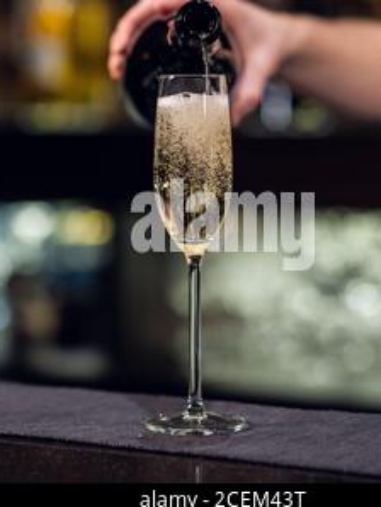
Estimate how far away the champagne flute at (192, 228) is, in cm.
119.3
